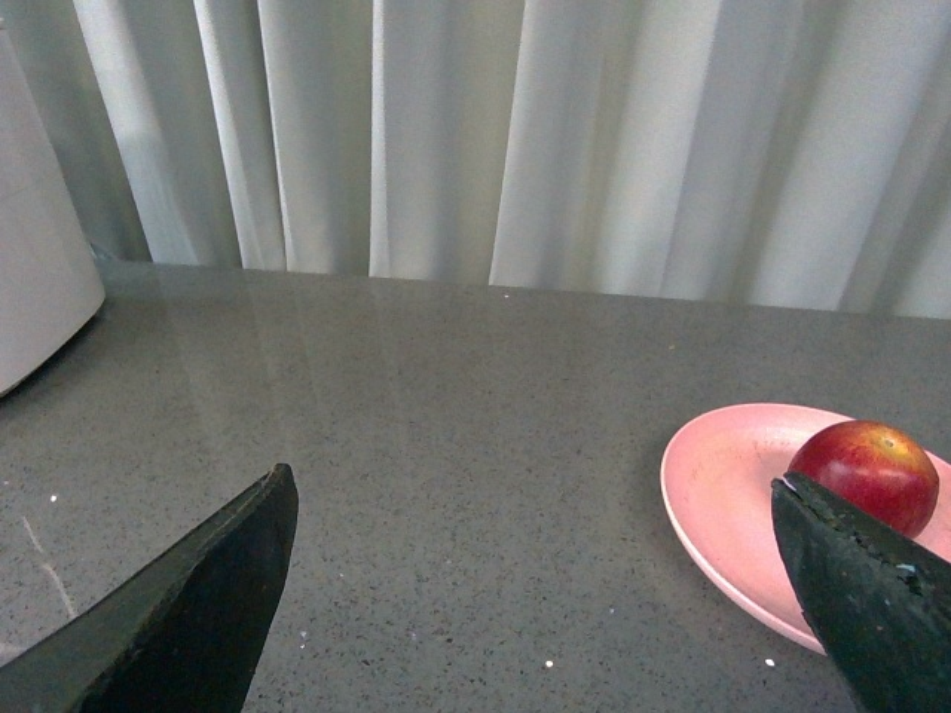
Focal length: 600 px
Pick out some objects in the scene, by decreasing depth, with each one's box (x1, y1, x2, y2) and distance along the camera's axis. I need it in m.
white curtain: [0, 0, 951, 318], 0.618 m
white cylindrical object: [0, 21, 104, 395], 0.556 m
pink plate: [661, 404, 951, 652], 0.446 m
red apple: [789, 420, 939, 538], 0.363 m

